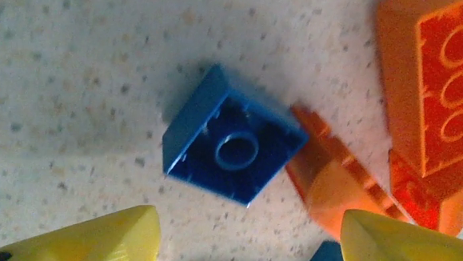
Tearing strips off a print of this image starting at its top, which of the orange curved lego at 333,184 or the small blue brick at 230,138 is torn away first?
the small blue brick
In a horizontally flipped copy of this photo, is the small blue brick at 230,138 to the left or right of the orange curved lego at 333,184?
right
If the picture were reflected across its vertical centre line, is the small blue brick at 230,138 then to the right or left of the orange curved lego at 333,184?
right
